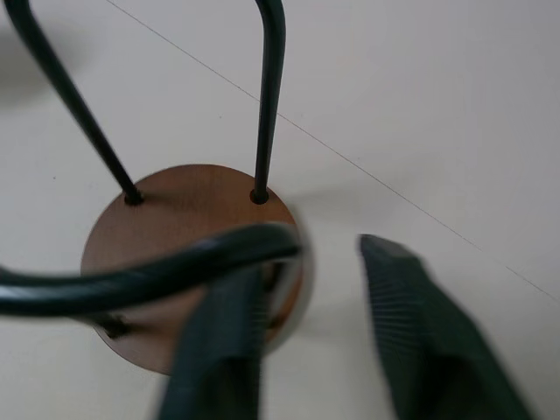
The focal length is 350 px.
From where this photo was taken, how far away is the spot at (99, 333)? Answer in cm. The camera is 15.2 cm from the spot at (99, 333).
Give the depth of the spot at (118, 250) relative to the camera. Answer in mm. It's about 167 mm away.
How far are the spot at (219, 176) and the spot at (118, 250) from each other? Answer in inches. About 2.5 in.
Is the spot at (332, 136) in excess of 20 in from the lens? no
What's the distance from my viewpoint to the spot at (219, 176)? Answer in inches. Somewhere near 7.4 in.
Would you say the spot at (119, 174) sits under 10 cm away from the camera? no
